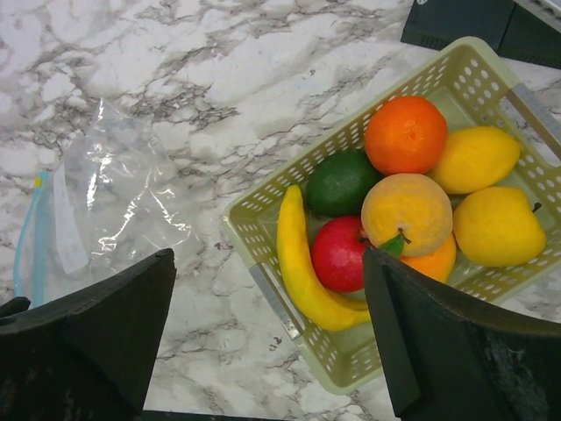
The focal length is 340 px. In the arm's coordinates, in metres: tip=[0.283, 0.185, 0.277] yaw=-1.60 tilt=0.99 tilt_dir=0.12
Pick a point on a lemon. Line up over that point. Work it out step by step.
Lemon: pixel (479, 155)
Going straight down, the gripper lands at: (323, 252)
Error right in the picture ~ 0.149 m
Error up in the picture ~ 0.087 m
Picture right, in the arm's axes = (cos(yaw), sin(yaw)) = (cos(-1.60), sin(-1.60)) = (-0.029, -1.000)
Picture up, in the arm's axes = (-sin(yaw), cos(yaw)) = (1.000, -0.029)
Move = error right * picture right + error up * picture up = 0.149 * (-0.029, -1.000) + 0.087 * (1.000, -0.029) = (0.083, -0.152) m
Goal = tip + move = (0.283, 0.185) + (0.083, -0.152) = (0.366, 0.033) m
Length of the move = sqrt(0.083**2 + (-0.152)**2) = 0.173 m
Lined up already (within 0.02 m)? 0.173 >= 0.02, so no
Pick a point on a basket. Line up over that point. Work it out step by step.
Basket: pixel (466, 81)
Going straight down, the gripper lands at: (323, 252)
Error right in the picture ~ 0.147 m
Error up in the picture ~ 0.168 m
Picture right, in the arm's axes = (cos(yaw), sin(yaw)) = (cos(-1.60), sin(-1.60)) = (-0.029, -1.000)
Picture up, in the arm's axes = (-sin(yaw), cos(yaw)) = (1.000, -0.029)
Move = error right * picture right + error up * picture up = 0.147 * (-0.029, -1.000) + 0.168 * (1.000, -0.029) = (0.164, -0.152) m
Goal = tip + move = (0.283, 0.185) + (0.164, -0.152) = (0.447, 0.033) m
Length of the move = sqrt(0.164**2 + (-0.152)**2) = 0.224 m
Lined up already (within 0.02 m)? 0.224 >= 0.02, so no
